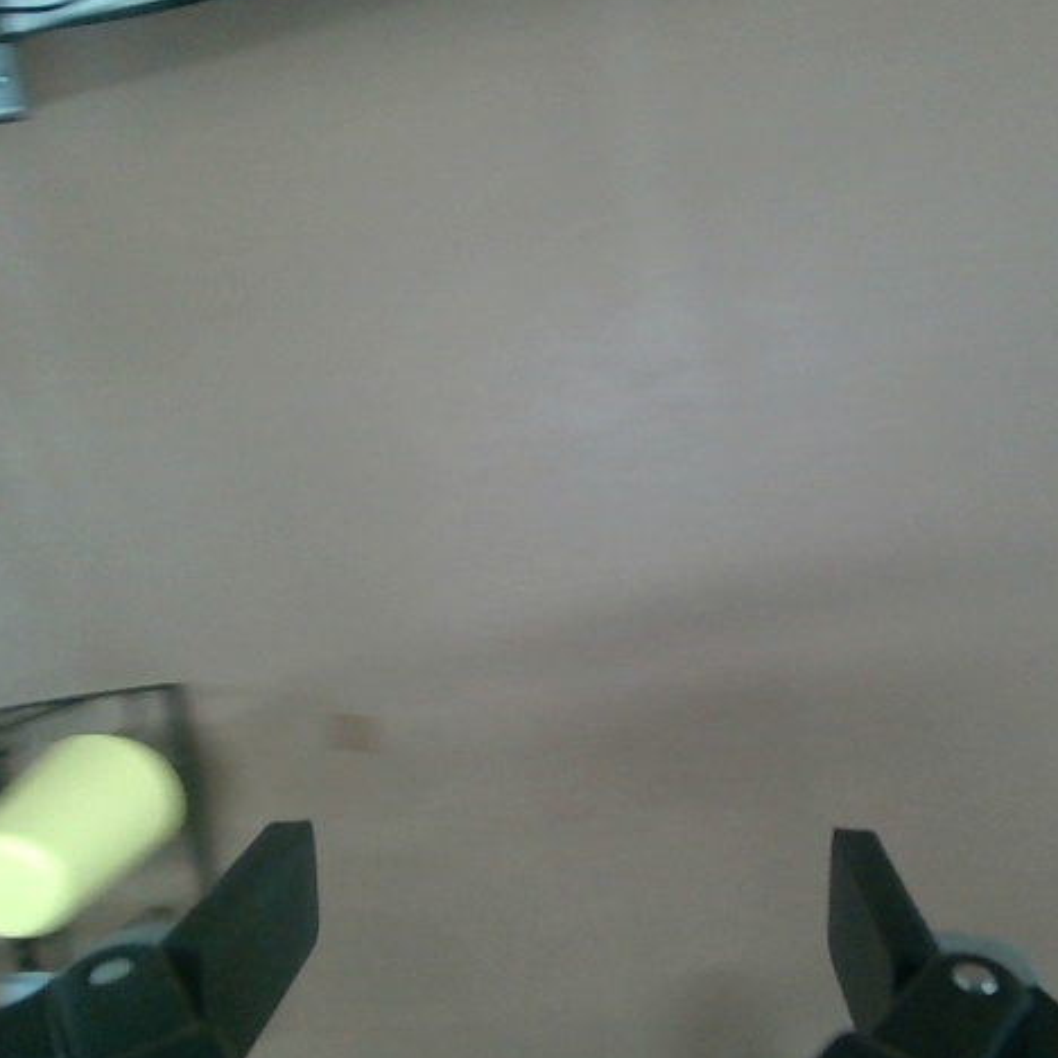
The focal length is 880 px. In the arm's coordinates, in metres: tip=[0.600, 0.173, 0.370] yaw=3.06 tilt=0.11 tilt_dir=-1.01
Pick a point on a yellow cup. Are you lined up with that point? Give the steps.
Yellow cup: at (98, 805)
Spot straight below the gripper: (654, 606)
Offset right in the image ≈ -0.285 m
Offset up in the image ≈ -0.090 m
Image right, in the arm's axes = (cos(yaw), sin(yaw)) = (cos(3.06), sin(3.06)) = (-0.997, 0.082)
Image up, in the arm's axes = (-sin(yaw), cos(yaw)) = (-0.082, -0.997)
Move = offset right · image right + offset up · image up = -0.285 · (-0.997, 0.082) + (-0.090) · (-0.082, -0.997) = (0.292, 0.066) m
New position = tip + move = (0.600, 0.173) + (0.292, 0.066) = (0.892, 0.239) m
Distance to move = √(0.292² + 0.066²) = 0.299 m
Lined up (within 0.02 m)? 0.299 ≥ 0.02, so no
